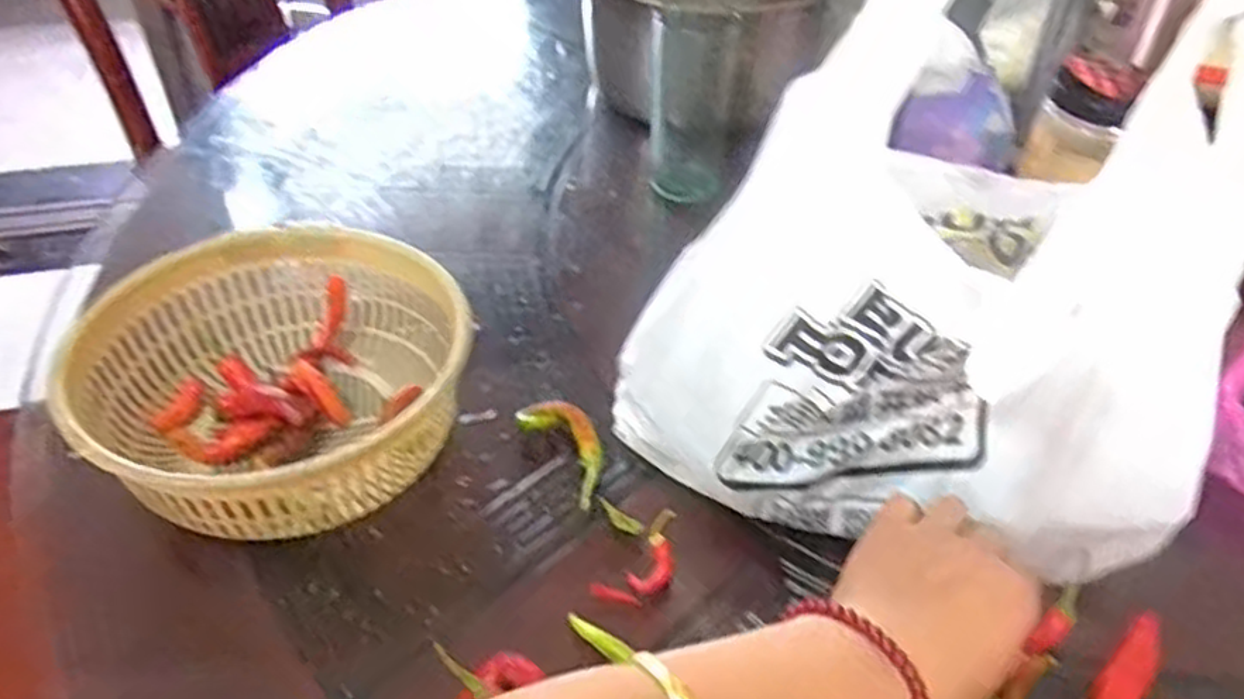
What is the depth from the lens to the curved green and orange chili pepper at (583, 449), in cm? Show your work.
Edge pixels: (516, 411), (591, 507)
True span across the line of sight ≈ 6.7 cm
Span in the image = sqrt((591 - 516)^2 + (507 - 411)^2) = 122 px
Focal length ≈ 910 px
Distance from the camera = focal length * true span / span in the image = 910 * 6.7 / 122 = 50.0 cm
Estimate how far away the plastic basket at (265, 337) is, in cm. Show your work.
Edge pixels: (44, 384), (459, 382)
True span across the line of sight ≈ 22.1 cm
Span in the image = sqrt((459 - 44)^2 + (384 - 382)^2) = 415 px
Distance from the camera = focal length * true span / span in the image = 910 * 22.1 / 415 = 48.5 cm
